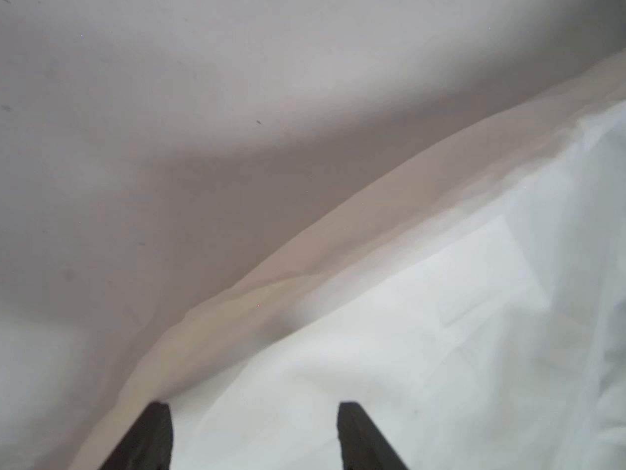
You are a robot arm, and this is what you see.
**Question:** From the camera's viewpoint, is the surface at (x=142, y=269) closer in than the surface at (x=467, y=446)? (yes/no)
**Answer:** yes

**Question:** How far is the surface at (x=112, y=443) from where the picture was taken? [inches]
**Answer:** 5.3 in

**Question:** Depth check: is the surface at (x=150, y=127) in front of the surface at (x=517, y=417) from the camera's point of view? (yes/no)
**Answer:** yes

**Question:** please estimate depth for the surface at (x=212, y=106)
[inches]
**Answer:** 6.1 in

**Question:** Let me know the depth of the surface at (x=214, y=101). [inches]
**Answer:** 6.1 in

